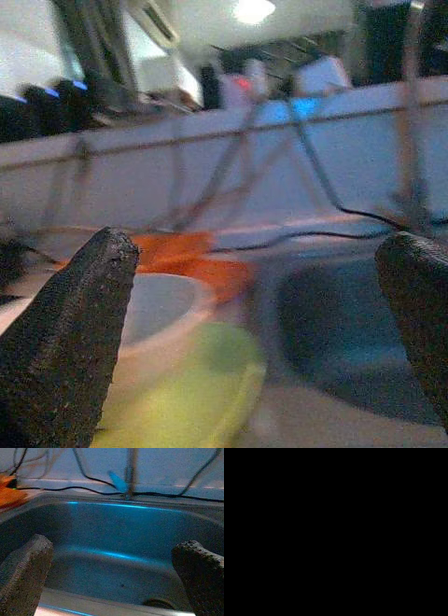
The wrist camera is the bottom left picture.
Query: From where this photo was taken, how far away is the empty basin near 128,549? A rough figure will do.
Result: 52 centimetres.
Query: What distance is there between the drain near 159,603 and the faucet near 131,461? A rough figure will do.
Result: 35 centimetres.
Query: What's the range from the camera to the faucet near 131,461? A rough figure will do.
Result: 49 centimetres.
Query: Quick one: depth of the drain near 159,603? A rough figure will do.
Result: 42 centimetres.
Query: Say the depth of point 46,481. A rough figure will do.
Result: 61 centimetres.
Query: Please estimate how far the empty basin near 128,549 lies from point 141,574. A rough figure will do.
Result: 8 centimetres.
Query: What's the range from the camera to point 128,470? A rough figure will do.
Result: 50 centimetres.
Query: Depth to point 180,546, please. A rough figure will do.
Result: 10 centimetres.
